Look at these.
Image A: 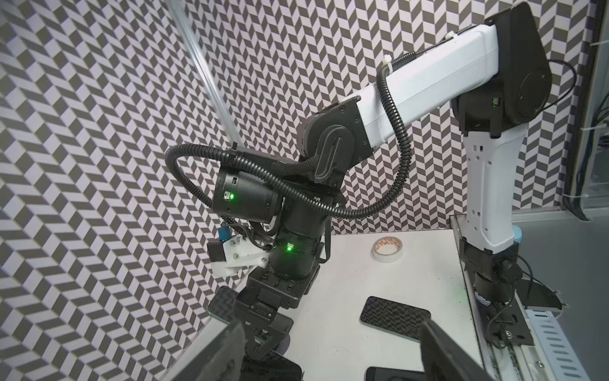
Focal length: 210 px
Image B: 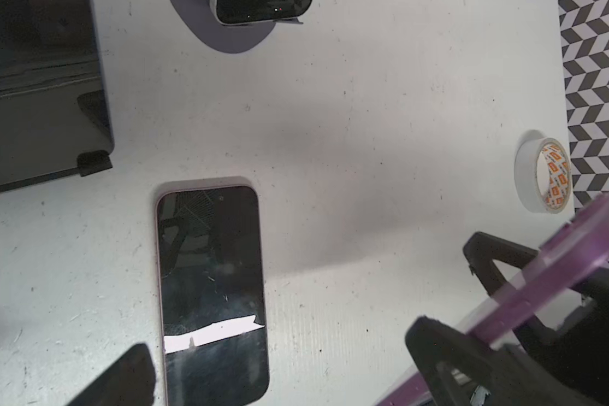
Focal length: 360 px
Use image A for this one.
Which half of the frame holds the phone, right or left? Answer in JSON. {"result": "right"}
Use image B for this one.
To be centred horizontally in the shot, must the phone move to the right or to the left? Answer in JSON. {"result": "right"}
